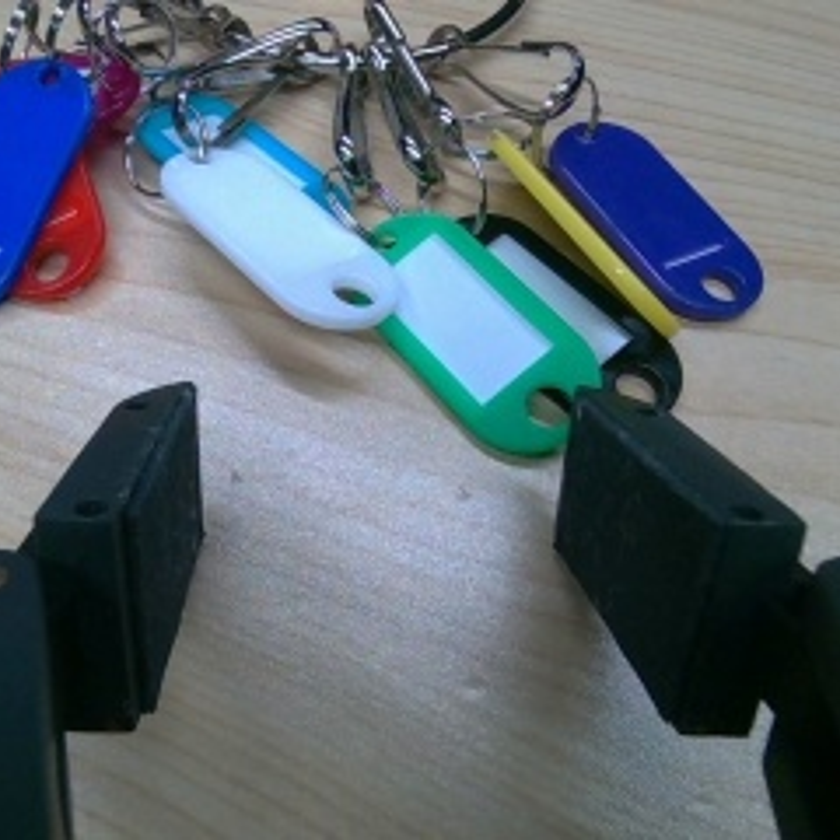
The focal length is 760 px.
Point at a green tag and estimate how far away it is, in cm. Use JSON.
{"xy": [495, 351], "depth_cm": 11.7}
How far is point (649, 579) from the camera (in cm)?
7.6
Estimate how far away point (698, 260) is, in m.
0.13
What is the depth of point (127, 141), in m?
0.14
